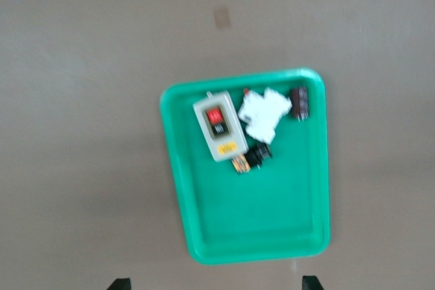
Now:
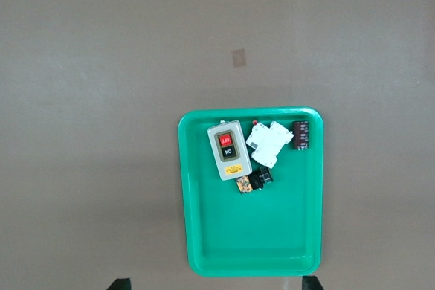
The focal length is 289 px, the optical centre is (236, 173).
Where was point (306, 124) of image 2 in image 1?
[305, 90]
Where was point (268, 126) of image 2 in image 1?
[262, 94]
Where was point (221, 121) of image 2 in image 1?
[208, 94]
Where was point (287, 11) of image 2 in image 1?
out of view
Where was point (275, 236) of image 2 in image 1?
[279, 216]
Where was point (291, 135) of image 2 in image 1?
[289, 104]
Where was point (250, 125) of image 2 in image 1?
[242, 96]
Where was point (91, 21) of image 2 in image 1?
out of view
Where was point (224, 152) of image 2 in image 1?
[215, 129]
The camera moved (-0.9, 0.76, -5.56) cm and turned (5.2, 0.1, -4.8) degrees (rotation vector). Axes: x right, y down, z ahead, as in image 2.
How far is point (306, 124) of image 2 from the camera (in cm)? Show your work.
Match in image 1: (305, 90)
Lens distortion: small
Without the rotation = (305, 90) rotated by (-5.2, -0.1, 4.8) degrees = (309, 124)
Shift in x = 309 − 306 = 3 px, too small to triangulate
Depth by eye ≈ 51.8 cm
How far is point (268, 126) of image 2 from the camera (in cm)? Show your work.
Match in image 1: (262, 94)
Lens distortion: small
Without the rotation = (262, 94) rotated by (-5.2, -0.1, 4.8) degrees = (266, 124)
Shift in x = 266 − 268 = -2 px, too small to triangulate
Depth by eye ≈ 53.6 cm
